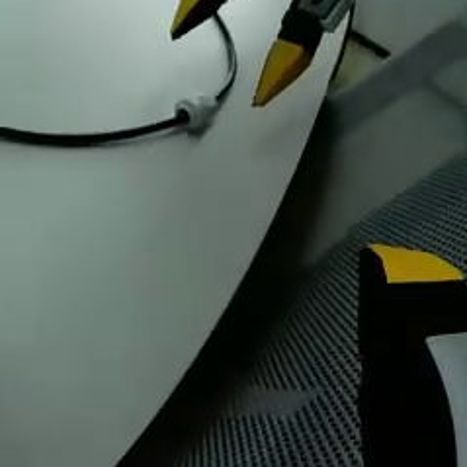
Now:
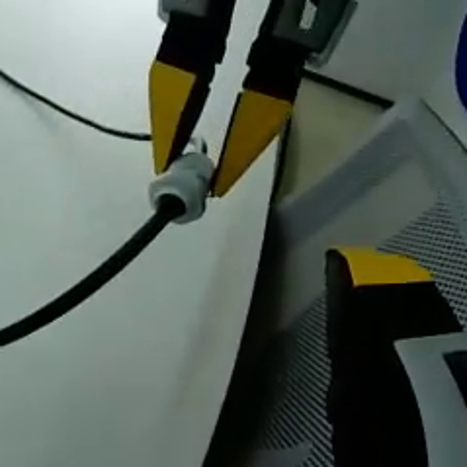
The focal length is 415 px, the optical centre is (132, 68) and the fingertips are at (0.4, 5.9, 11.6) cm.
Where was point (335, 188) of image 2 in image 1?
[391, 80]
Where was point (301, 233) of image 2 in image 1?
[353, 120]
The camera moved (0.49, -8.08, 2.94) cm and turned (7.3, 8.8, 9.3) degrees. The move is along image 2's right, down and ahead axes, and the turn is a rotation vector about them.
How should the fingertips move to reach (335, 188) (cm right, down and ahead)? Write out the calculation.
Match in image 1: (391, 80)
Lens distortion: too large to triangulate
Depth ~ 30.7 cm
Right of the camera ~ 16.9 cm
Down from the camera ~ 10.1 cm
From the fingertips = (right, down, depth) - fingertips = (16.9, 10.1, 30.7) - (0.4, 5.9, 11.6) = (16.5, 4.2, 19.1) cm
Would closing now pinch that exact spot? no
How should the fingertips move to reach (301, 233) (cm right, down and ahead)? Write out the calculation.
Match in image 1: (353, 120)
Lens distortion: too large to triangulate
Depth ~ 31.3 cm
Right of the camera ~ 14.5 cm
Down from the camera ~ 14.1 cm
From the fingertips = (right, down, depth) - fingertips = (14.5, 14.1, 31.3) - (0.4, 5.9, 11.6) = (14.1, 8.2, 19.7) cm
Would closing now pinch that exact spot? no
